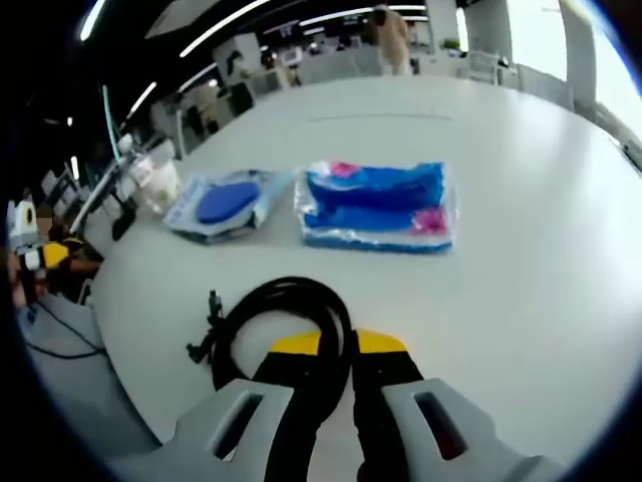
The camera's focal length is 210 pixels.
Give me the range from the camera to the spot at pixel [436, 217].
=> About 0.161 m.
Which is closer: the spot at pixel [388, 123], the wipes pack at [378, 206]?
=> The wipes pack at [378, 206].
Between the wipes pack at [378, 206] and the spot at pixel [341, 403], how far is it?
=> About 0.152 m.
